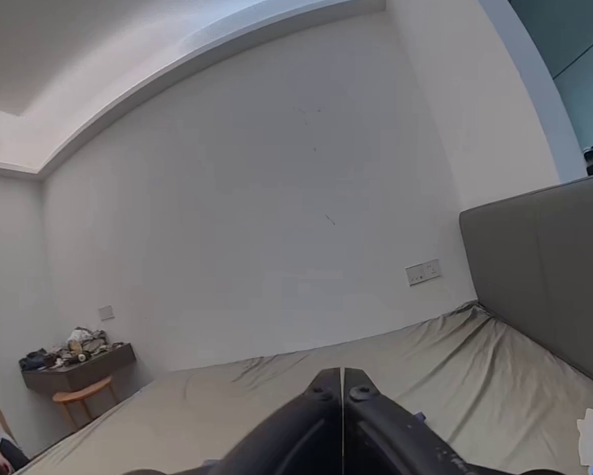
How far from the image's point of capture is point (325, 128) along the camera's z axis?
150.8 cm

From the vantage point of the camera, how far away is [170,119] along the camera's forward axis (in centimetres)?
175.8

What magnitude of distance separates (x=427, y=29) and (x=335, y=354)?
1604 mm

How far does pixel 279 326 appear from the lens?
1.57 metres

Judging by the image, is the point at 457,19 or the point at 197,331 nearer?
the point at 457,19

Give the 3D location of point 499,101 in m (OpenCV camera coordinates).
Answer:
(0.619, -0.441, 0.698)

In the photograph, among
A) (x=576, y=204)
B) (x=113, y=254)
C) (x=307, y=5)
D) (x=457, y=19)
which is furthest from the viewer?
(x=113, y=254)

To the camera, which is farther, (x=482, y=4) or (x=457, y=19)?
(x=457, y=19)

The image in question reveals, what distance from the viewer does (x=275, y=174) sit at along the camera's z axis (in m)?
1.57

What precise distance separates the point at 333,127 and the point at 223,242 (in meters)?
0.88

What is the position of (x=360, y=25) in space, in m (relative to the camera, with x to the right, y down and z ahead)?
(0.335, -1.305, 1.457)

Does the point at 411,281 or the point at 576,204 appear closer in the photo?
the point at 576,204

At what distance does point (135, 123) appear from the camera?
1.84 meters

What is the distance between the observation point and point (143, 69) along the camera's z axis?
1732 millimetres

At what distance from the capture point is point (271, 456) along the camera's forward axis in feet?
0.19

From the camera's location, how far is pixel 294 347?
5.076ft

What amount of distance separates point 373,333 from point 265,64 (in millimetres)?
1690

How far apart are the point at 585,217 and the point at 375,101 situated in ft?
4.21

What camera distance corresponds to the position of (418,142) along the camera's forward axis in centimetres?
138.6

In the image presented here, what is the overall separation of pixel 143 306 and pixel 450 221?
1.97 metres

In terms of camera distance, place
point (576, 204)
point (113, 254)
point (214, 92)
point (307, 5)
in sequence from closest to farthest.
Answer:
point (576, 204) < point (307, 5) < point (214, 92) < point (113, 254)

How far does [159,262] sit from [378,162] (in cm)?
145.3

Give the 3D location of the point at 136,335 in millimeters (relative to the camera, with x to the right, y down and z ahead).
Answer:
(-1162, 669, 1829)
